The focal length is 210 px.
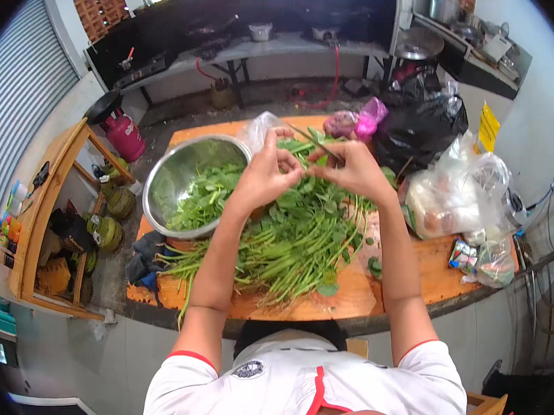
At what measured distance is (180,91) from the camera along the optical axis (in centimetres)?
187.1

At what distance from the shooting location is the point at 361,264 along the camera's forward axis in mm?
411

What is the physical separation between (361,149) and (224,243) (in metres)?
0.240

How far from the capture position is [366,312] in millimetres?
364

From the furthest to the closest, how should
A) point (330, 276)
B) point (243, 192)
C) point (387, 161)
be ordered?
point (387, 161) > point (330, 276) > point (243, 192)

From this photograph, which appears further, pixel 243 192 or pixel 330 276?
pixel 330 276

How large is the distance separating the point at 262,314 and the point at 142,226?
0.391 m

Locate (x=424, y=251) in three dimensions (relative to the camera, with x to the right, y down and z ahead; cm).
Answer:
(34.8, 10.4, 40.9)

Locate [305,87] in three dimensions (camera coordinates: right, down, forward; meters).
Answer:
(0.262, -1.134, 1.772)

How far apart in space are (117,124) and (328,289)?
2.035 m

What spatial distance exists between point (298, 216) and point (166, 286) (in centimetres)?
34.8

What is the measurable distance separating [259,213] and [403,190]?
0.351 metres

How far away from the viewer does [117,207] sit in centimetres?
123.2

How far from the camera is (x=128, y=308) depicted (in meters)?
1.023

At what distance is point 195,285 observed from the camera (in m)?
0.315

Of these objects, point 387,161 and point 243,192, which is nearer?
point 243,192

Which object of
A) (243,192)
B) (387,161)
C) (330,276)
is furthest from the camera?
(387,161)

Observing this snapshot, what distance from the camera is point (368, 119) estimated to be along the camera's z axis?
1.606 feet

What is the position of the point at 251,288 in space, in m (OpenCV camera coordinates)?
(-0.047, 0.151, 0.377)

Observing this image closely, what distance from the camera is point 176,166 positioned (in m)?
0.525

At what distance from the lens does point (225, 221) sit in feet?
0.958

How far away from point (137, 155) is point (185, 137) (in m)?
1.447
